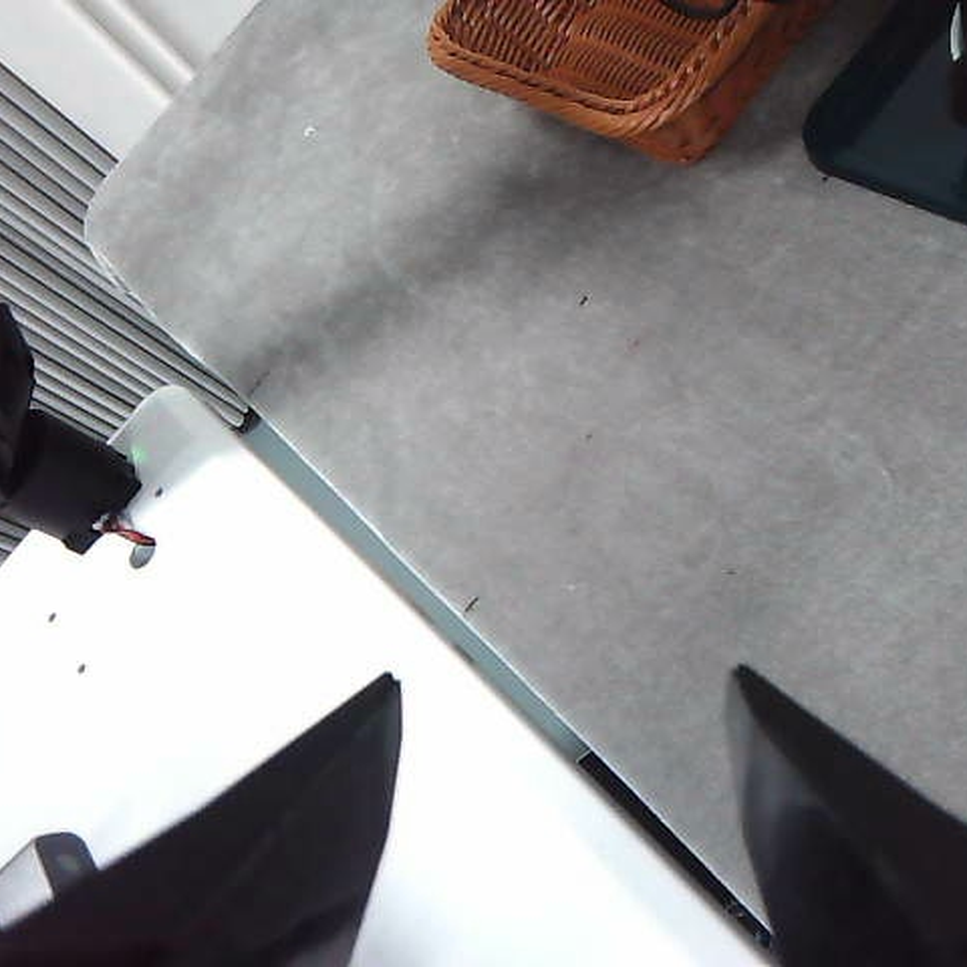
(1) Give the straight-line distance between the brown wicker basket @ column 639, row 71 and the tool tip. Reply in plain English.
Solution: The straight-line distance between the gripper tips and the brown wicker basket @ column 639, row 71 is 43.4 cm.
